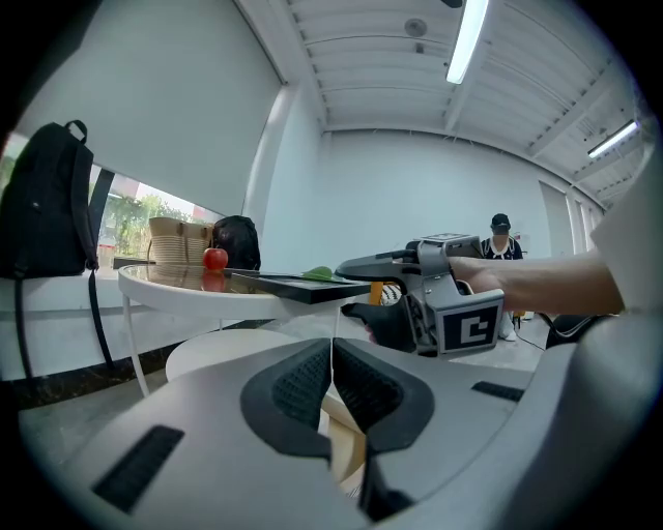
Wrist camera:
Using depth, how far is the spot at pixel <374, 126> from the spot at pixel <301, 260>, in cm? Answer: About 235.6 cm.
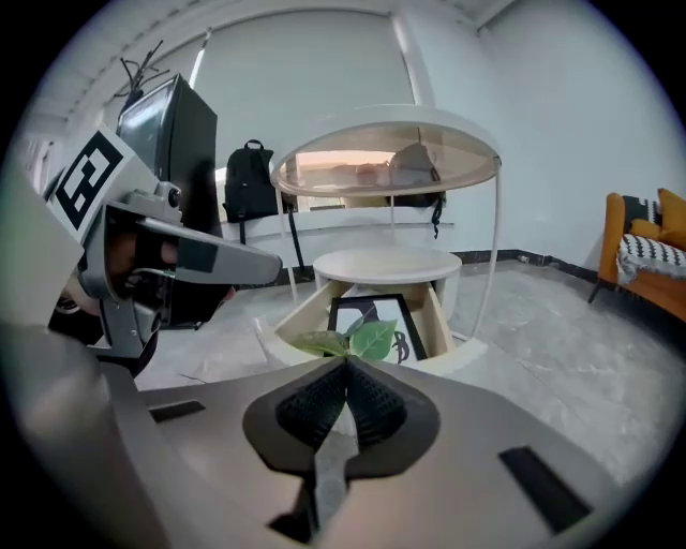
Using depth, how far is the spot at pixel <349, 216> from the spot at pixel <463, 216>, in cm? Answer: About 77.6 cm.
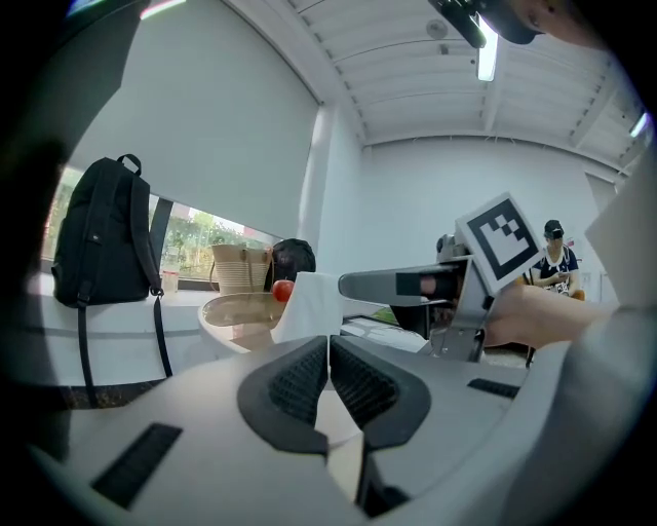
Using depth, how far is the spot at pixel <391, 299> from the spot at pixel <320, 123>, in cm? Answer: About 203.0 cm.
